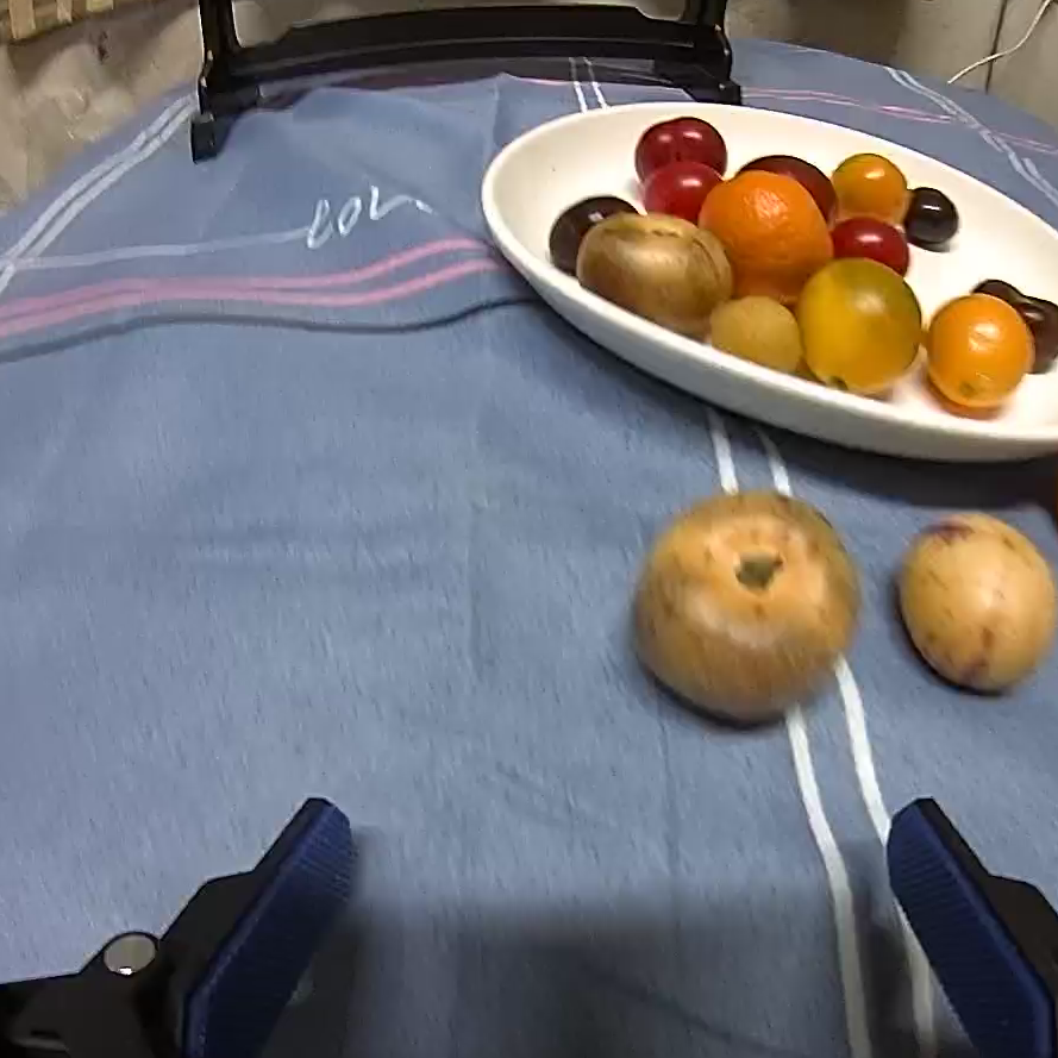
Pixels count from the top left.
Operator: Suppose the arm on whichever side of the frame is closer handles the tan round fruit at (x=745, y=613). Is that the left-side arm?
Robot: No
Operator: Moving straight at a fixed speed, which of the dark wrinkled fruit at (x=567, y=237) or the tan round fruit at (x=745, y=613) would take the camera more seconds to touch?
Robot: The dark wrinkled fruit
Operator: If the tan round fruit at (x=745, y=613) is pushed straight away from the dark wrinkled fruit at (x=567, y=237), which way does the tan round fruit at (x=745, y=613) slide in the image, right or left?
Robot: Right
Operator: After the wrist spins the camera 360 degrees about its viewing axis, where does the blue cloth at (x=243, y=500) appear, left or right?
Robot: Left
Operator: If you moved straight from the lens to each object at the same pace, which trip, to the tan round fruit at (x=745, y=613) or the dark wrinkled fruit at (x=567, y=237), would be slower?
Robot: The dark wrinkled fruit
